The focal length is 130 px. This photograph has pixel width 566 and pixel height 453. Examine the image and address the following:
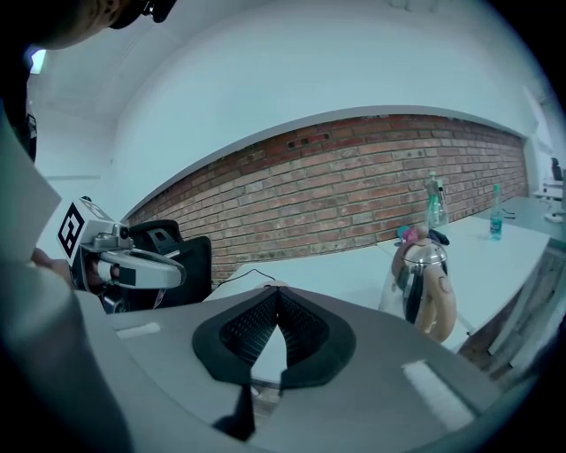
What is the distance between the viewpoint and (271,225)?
769 millimetres

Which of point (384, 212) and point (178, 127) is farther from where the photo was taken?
point (178, 127)

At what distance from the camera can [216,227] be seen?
86.7 cm

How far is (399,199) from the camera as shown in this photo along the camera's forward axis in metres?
0.579

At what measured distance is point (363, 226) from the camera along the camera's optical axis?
64.8cm

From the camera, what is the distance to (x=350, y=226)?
0.665 metres

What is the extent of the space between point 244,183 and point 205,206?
34.6cm

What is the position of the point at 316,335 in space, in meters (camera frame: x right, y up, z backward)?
(0.019, -0.061, -0.057)

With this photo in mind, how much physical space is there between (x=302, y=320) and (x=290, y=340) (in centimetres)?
3.0

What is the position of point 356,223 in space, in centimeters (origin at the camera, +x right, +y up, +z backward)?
(40.2, -1.5, -65.5)

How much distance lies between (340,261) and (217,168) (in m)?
0.901

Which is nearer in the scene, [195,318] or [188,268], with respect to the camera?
[195,318]

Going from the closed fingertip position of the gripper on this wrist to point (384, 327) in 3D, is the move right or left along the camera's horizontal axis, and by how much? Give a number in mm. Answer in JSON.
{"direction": "right", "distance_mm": 54}

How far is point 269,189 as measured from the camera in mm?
743

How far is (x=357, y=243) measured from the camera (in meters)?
0.666

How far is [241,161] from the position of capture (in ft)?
2.489

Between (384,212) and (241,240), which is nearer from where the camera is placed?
(384,212)

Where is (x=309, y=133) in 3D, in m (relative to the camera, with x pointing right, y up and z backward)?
(0.153, 0.475, -0.646)

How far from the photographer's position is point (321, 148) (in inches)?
25.37

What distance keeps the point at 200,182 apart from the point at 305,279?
909mm

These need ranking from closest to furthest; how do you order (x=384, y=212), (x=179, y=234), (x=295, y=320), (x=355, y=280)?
1. (x=295, y=320)
2. (x=355, y=280)
3. (x=179, y=234)
4. (x=384, y=212)

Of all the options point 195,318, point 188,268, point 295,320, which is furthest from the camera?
point 188,268

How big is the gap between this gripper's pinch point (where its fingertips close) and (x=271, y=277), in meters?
0.524

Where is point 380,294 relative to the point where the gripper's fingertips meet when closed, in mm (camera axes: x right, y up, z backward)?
(305, -167, -210)

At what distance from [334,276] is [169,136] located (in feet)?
4.414

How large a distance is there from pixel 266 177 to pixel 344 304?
740 millimetres

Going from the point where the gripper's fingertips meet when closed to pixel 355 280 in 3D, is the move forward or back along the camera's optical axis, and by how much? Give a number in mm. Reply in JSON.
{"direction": "forward", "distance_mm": 313}
